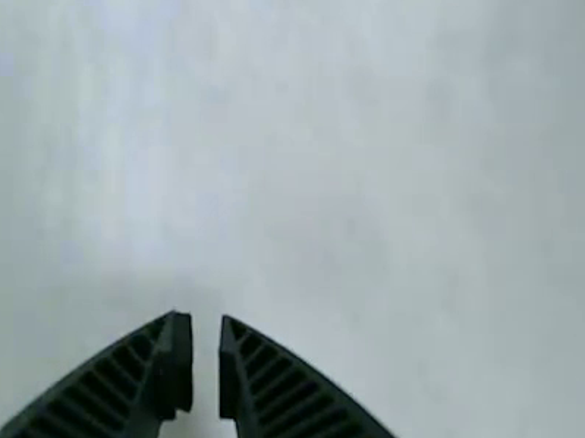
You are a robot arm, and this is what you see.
Prompt: From the camera, how far is pixel <453, 262>?
Response: approximately 141 millimeters

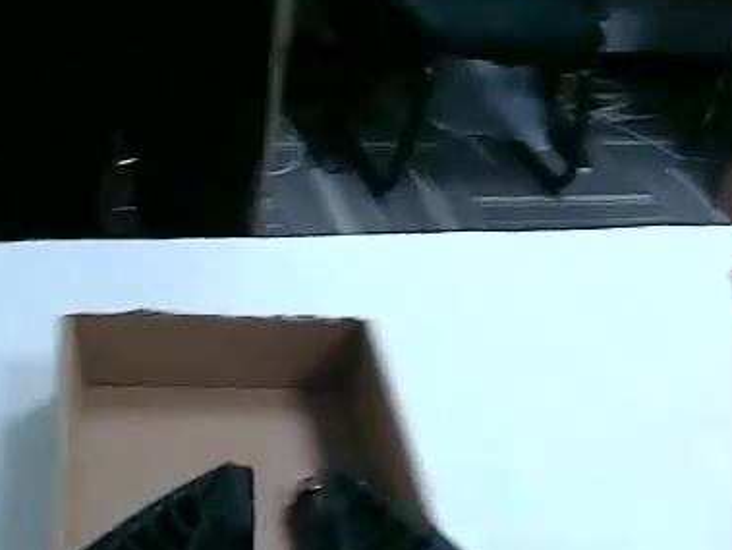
Prompt: From the camera, how far is pixel <261, 307>?
Response: approximately 469 millimeters

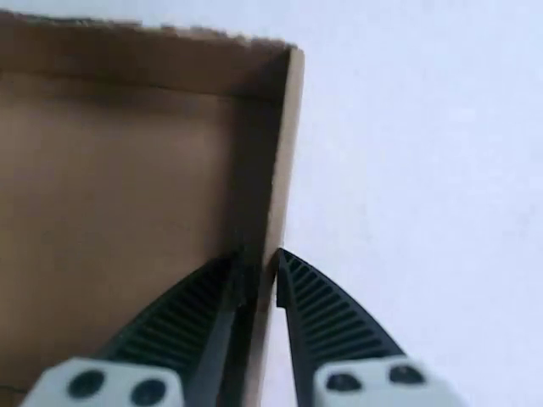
Prompt: From the camera, how far is pixel <178, 328>?
Response: approximately 92 millimeters

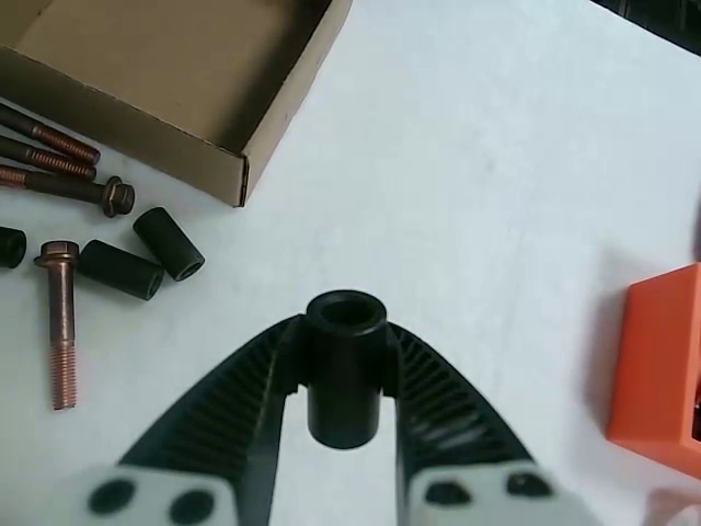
Prompt: From the camera, how far is pixel <552, 79>?
Response: approximately 350 millimeters

